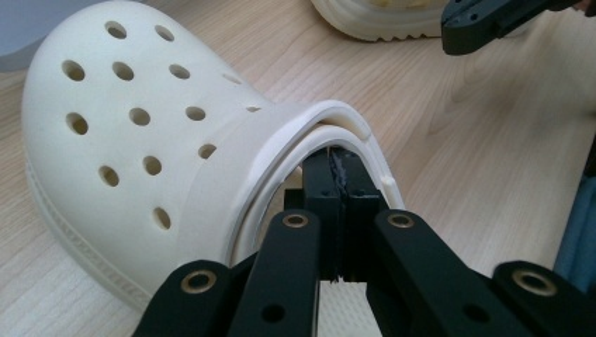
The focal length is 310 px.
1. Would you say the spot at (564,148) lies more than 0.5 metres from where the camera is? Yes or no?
No.
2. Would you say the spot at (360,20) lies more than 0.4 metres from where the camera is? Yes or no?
No.
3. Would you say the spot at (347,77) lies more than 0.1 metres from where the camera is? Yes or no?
Yes.
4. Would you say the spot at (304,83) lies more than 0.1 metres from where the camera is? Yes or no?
Yes.
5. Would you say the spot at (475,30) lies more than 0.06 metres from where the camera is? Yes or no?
Yes.
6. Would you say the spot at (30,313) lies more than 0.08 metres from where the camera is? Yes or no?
Yes.
